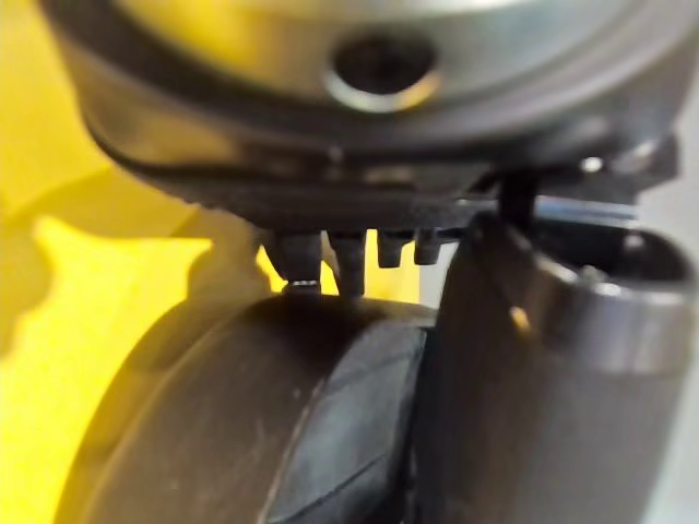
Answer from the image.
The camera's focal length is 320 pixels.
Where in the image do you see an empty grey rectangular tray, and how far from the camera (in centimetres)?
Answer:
not found
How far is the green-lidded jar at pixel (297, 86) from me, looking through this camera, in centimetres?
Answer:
not in this picture
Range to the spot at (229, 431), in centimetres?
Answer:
6.7
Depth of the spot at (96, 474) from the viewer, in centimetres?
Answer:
7.4
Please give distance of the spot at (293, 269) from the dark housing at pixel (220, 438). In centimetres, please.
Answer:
5.4
